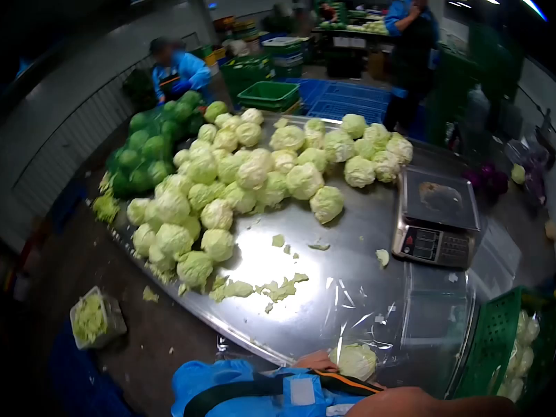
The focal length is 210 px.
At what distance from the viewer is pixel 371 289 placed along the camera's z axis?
61.6 cm

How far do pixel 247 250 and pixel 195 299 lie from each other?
0.270m

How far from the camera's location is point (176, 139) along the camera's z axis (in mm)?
1309

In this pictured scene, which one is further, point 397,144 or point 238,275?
point 397,144

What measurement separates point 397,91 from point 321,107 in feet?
4.326

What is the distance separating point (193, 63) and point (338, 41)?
4910 mm

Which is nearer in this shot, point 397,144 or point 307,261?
point 307,261

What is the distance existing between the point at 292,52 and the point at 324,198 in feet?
14.489

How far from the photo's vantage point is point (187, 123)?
1289 millimetres

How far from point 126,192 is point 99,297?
1.218 m

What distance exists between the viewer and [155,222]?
69.8cm

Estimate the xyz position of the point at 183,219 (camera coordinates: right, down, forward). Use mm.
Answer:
(-334, 40, 709)

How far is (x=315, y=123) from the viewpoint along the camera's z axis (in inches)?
40.42

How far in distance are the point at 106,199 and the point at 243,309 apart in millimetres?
1130

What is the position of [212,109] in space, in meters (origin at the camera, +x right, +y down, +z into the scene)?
(-0.435, -0.664, 1.283)

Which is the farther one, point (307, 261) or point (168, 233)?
point (307, 261)

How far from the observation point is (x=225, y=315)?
642 mm

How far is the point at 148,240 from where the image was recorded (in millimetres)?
754

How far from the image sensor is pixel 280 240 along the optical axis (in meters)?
0.777

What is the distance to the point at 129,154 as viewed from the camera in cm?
100.8

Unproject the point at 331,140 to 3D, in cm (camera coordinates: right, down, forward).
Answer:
(21.1, -26.3, 79.0)
